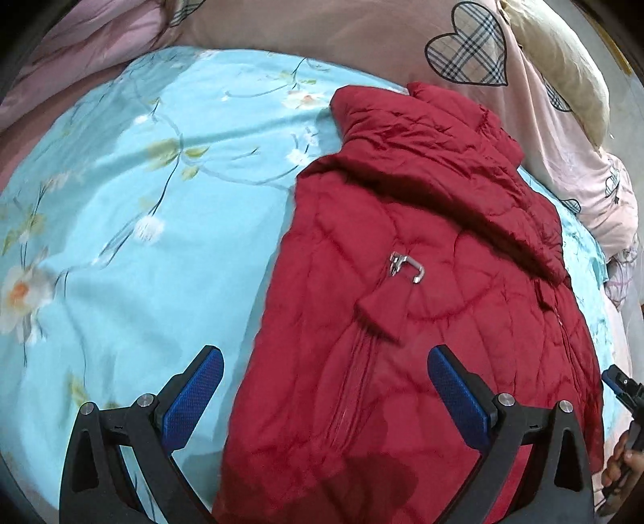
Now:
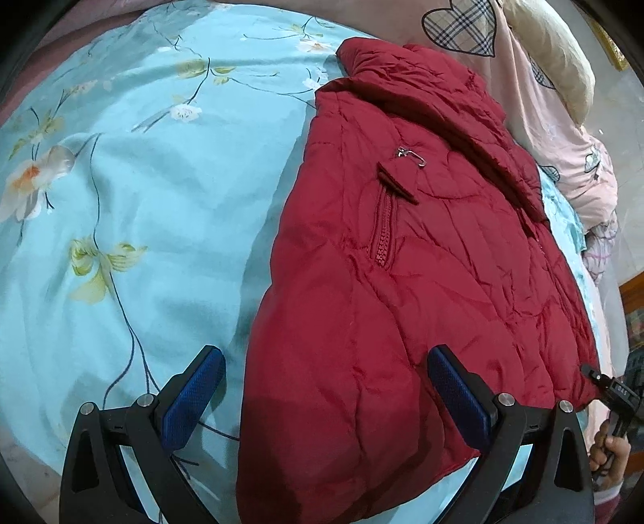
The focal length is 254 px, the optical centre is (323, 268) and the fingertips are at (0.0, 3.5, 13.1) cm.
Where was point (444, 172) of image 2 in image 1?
[446, 275]
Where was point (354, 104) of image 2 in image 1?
[337, 199]
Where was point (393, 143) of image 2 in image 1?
[382, 252]
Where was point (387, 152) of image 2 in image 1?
[372, 271]
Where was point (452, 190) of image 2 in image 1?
[453, 301]
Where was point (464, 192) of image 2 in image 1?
[469, 295]
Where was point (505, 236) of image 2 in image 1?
[515, 331]
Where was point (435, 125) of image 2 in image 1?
[441, 206]
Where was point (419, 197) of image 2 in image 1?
[407, 333]
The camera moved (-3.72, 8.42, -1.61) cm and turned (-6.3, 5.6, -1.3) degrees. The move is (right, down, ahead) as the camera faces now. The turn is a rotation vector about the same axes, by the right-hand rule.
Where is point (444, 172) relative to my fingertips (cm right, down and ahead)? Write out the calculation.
In image 1: (446, 275)
Lens distortion: too large to triangulate
Depth by eye ≈ 22.4 cm
Right of the camera ≈ 12.3 cm
Down from the camera ≈ -9.8 cm
From the fingertips = (right, down, depth) - fingertips = (12.3, -9.8, 22.4) - (0.0, 3.5, 13.1) = (12.3, -13.3, 9.3) cm
Between the fingers? no
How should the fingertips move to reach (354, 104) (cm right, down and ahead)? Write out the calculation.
In image 1: (337, 199)
Lens distortion: too large to triangulate
Depth by eye ≈ 21.4 cm
Right of the camera ≈ 3.0 cm
Down from the camera ≈ -16.4 cm
From the fingertips = (right, down, depth) - fingertips = (3.0, -16.4, 21.4) - (0.0, 3.5, 13.1) = (3.0, -19.9, 8.3) cm
Between the fingers? no
